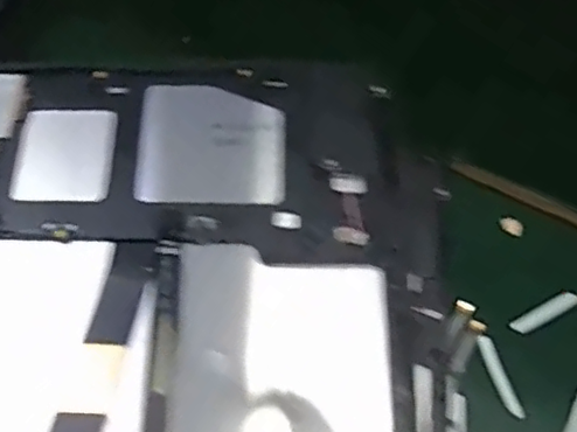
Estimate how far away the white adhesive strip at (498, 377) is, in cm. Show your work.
Opposite edges: (480, 336), (518, 419)
True span ~ 3.6 cm
Span in pixels = sqrt((518 - 480)**2 + (419 - 336)**2) = 91 px
Focal length ~ 710 px
Depth = focal length * true span / span in pixels = 710 * 3.6 / 91 = 28.1 cm
